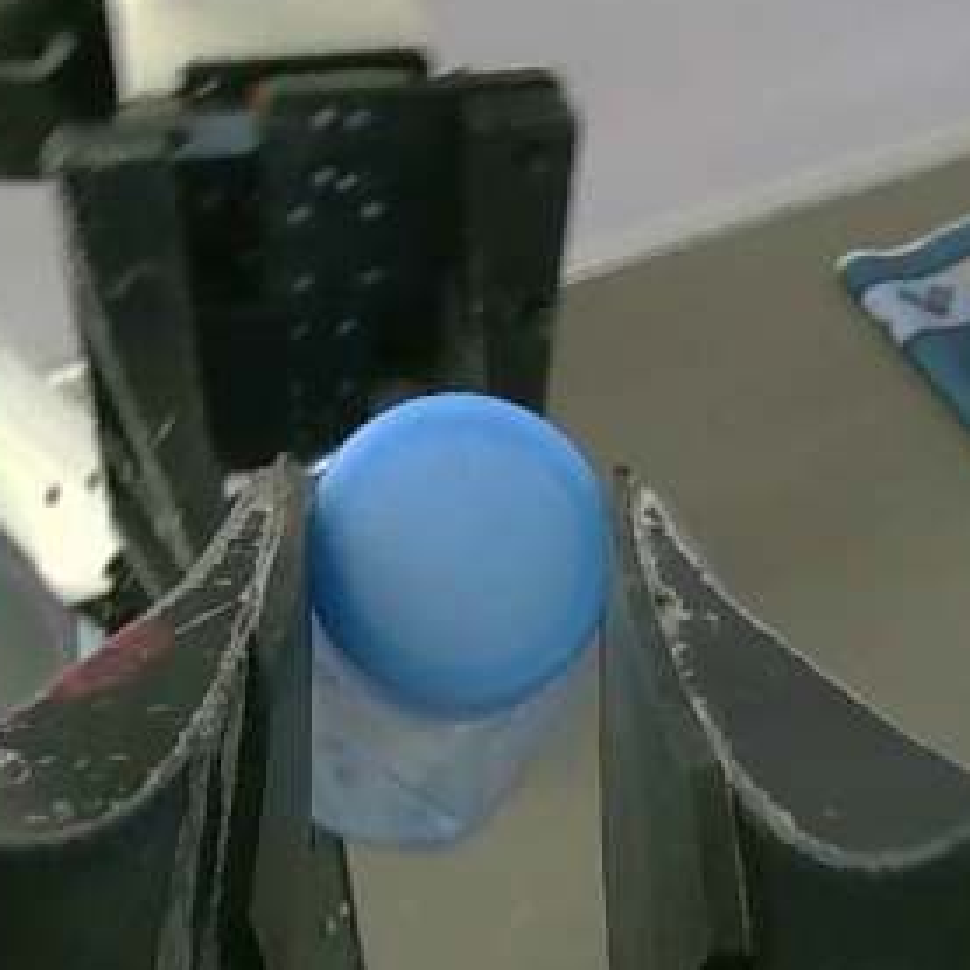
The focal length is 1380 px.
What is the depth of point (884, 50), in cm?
93.3
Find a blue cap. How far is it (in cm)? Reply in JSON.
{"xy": [460, 520], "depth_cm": 13.5}
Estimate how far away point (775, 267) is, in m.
0.876
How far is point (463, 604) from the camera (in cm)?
13.3
